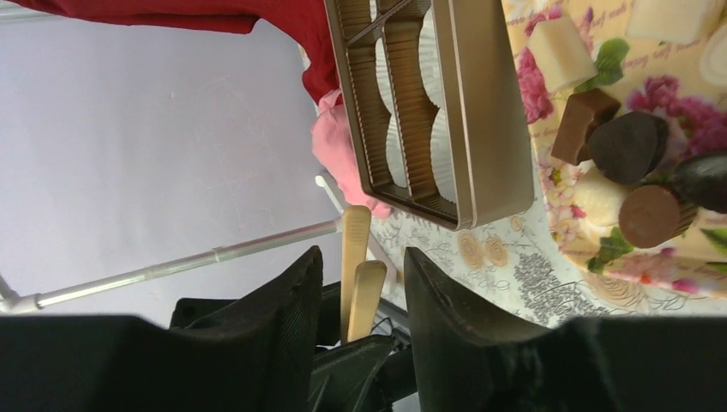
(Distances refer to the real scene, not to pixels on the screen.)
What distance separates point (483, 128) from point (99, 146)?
75.8 centimetres

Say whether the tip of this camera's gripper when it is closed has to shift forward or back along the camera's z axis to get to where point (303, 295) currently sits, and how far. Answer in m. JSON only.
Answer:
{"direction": "back", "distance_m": 0.052}

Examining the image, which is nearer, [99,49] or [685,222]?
[685,222]

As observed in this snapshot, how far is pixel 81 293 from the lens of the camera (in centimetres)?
55.0

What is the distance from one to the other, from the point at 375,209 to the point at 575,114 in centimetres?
30.9

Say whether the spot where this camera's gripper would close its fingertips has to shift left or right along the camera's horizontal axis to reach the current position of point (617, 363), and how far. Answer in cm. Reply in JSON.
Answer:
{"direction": "right", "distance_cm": 2.2}

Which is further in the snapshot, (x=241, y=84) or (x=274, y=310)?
(x=241, y=84)

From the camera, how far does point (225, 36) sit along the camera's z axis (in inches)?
30.79

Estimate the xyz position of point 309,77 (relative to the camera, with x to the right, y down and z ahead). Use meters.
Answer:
(-0.092, -0.210, 0.585)

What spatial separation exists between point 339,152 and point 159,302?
0.539 meters

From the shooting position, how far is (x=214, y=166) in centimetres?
76.4

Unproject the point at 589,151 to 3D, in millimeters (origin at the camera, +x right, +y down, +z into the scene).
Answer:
(116, -31, 192)

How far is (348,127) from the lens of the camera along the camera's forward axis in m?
0.416

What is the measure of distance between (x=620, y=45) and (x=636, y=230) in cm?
8.8

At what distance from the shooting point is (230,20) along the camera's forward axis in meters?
0.632

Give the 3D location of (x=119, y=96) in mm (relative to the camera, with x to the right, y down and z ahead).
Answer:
(-486, -223, 720)

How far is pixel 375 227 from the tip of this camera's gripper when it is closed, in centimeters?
46.4

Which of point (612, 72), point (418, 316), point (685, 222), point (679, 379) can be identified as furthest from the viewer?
point (612, 72)

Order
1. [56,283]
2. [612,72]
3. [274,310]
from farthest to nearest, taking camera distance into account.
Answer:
[56,283], [612,72], [274,310]

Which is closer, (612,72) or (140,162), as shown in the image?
(612,72)

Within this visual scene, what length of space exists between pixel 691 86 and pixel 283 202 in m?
0.723

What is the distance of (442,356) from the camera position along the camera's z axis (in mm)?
73

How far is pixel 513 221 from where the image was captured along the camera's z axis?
286 mm

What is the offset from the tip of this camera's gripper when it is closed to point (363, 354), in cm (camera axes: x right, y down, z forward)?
(-0.1, 5.1, 2.8)

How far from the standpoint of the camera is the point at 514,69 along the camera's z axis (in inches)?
9.27

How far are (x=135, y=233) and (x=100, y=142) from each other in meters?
0.186

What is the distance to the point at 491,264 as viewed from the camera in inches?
12.96
